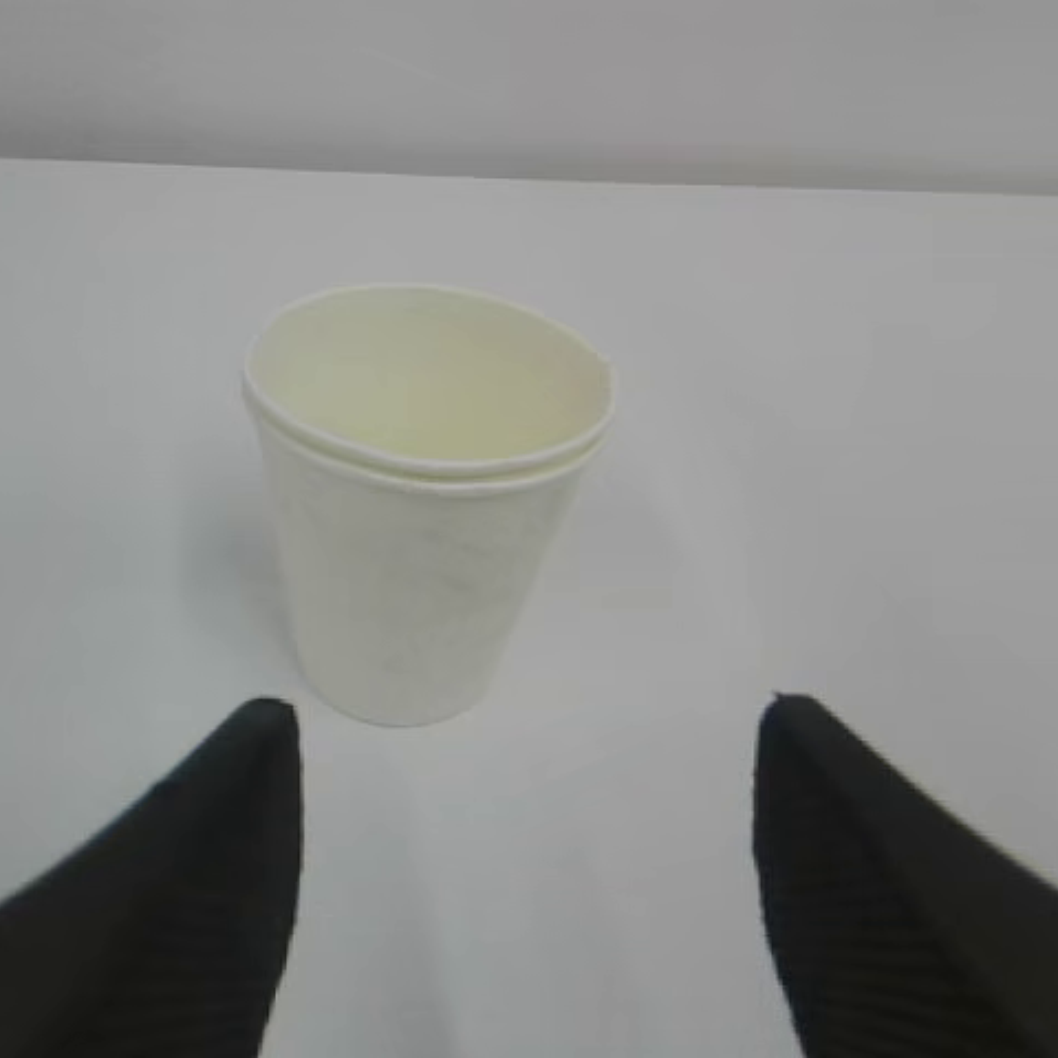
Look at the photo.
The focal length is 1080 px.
[request] Does the cup fit in 3 cm of space side to side?
[reply] no
[request] What is the longest measurement of the cup? (in cm)
[reply] 9.6
[request] Say the depth of the cup. (in cm)
[reply] 26.3
